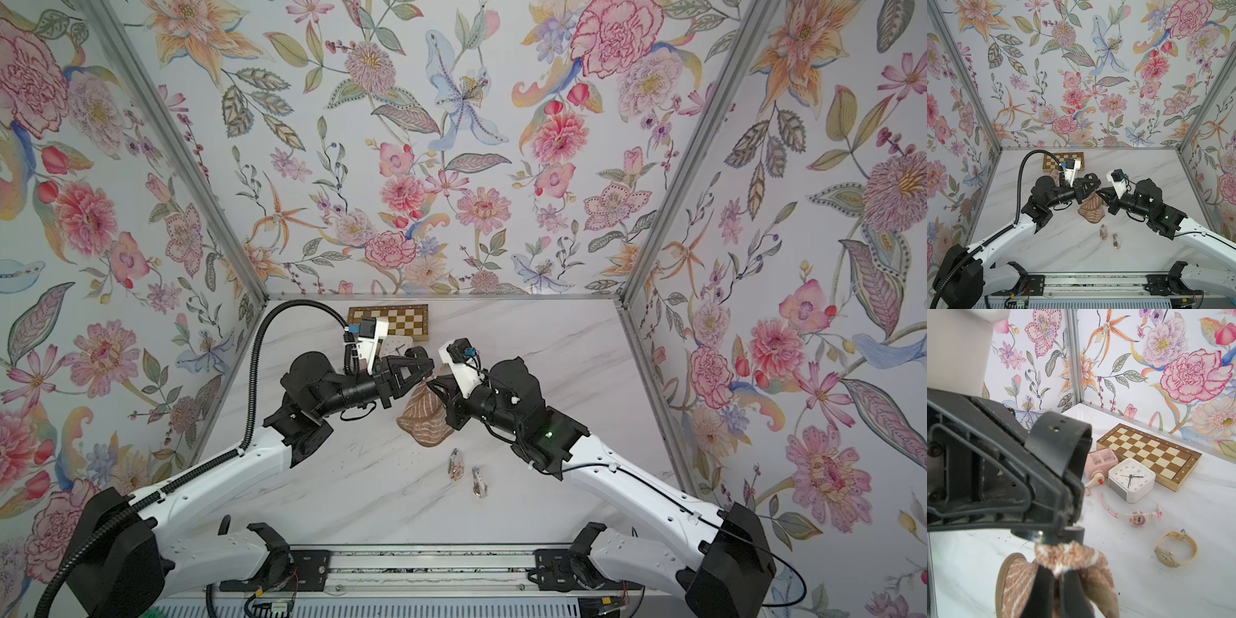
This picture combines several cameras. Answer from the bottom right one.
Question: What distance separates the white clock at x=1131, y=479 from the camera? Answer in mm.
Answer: Approximately 445 mm.

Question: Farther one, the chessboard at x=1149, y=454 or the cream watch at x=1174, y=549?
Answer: The chessboard is further away.

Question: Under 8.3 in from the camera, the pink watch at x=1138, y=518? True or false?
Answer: False.

